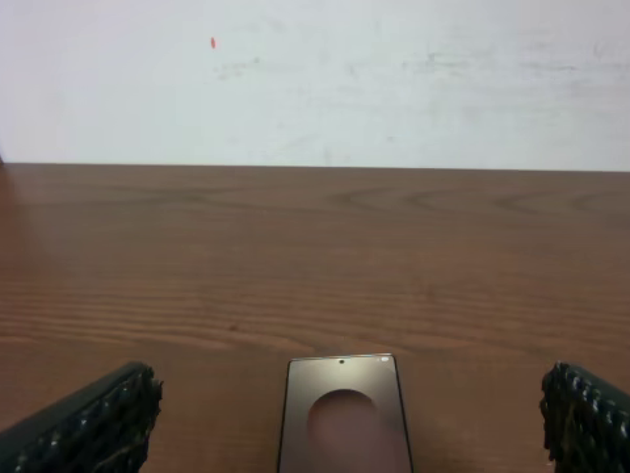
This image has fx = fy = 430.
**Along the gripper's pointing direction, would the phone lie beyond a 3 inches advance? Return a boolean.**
true

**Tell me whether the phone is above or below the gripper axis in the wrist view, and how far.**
Just 6 inches down.

